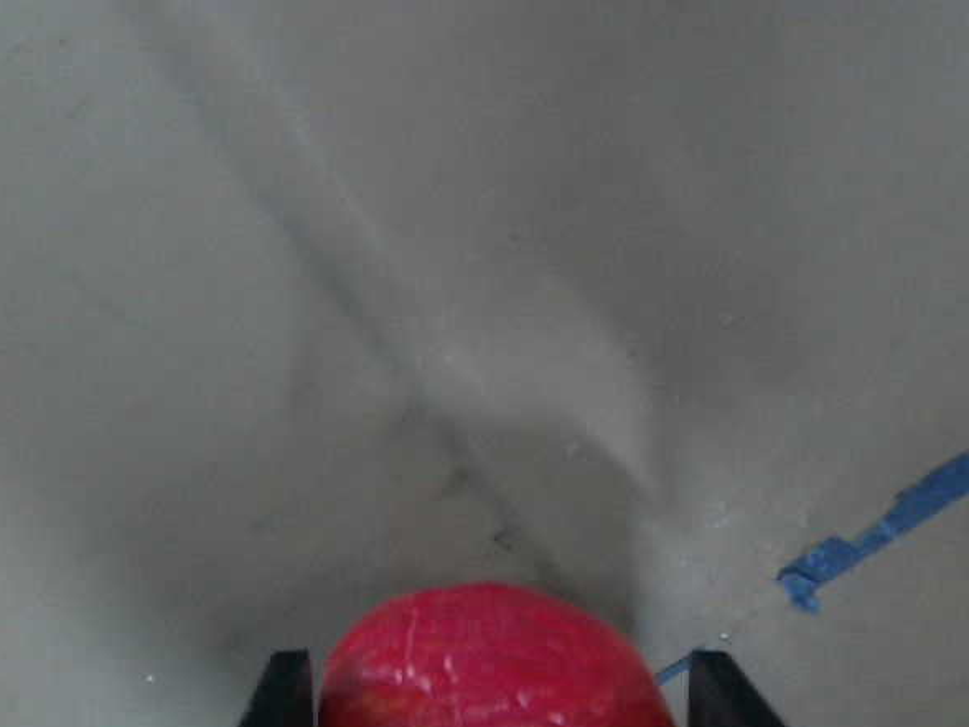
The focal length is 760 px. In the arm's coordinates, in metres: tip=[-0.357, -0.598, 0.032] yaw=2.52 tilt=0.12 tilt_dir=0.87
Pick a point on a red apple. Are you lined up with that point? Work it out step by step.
Red apple: pixel (486, 684)
Where the gripper would land: (504, 672)
Offset right in the image ≈ -0.004 m
Offset up in the image ≈ 0.004 m
Image right, in the arm's axes = (cos(yaw), sin(yaw)) = (cos(2.52), sin(2.52)) = (-0.813, 0.582)
Image up, in the arm's axes = (-sin(yaw), cos(yaw)) = (-0.582, -0.813)
Move = offset right · image right + offset up · image up = -0.004 · (-0.813, 0.582) + 0.004 · (-0.582, -0.813) = (0.001, -0.006) m
New position = tip + move = (-0.357, -0.598) + (0.001, -0.006) = (-0.356, -0.604) m
Distance to move = √(0.001² + (-0.006)²) = 0.006 m
Lined up (within 0.02 m)? 0.006 < 0.02, so yes
